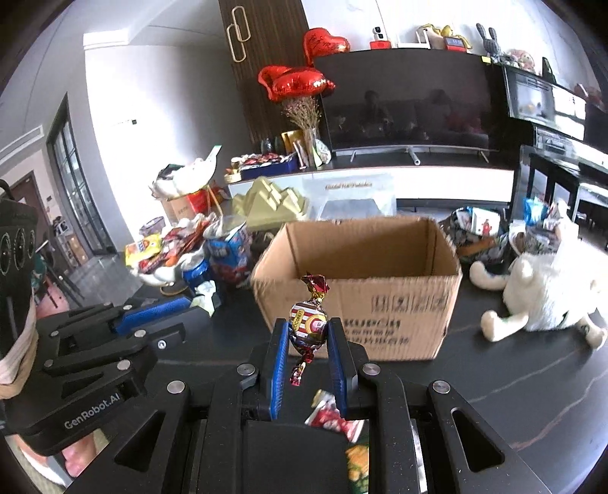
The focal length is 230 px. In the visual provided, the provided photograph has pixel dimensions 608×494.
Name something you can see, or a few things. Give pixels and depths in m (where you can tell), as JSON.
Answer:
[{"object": "red snack pack", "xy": [330, 416], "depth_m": 0.237}, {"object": "table", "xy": [513, 399]}, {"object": "plush toy", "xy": [544, 293]}, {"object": "box", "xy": [361, 289], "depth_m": 0.227}]

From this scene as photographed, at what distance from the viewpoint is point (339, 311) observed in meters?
0.251

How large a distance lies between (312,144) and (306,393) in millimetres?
1512

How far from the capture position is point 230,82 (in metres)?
2.807

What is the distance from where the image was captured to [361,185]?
0.465 m

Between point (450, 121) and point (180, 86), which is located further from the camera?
point (180, 86)

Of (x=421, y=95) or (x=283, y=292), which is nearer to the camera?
(x=283, y=292)

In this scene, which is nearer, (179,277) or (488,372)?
(488,372)

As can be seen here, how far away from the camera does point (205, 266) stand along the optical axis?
425 millimetres

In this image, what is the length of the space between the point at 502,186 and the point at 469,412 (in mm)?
1598

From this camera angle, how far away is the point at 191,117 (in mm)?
2274

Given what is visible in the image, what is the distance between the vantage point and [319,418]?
23.9cm

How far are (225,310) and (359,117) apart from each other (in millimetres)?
1480

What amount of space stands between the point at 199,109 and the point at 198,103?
0.284ft

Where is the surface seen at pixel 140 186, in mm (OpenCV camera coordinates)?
(-1663, -748, 1810)

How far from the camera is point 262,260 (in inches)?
11.71

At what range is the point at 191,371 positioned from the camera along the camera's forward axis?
13.53 inches

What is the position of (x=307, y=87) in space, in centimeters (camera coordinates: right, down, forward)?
(0.0, -100.1, 107.9)
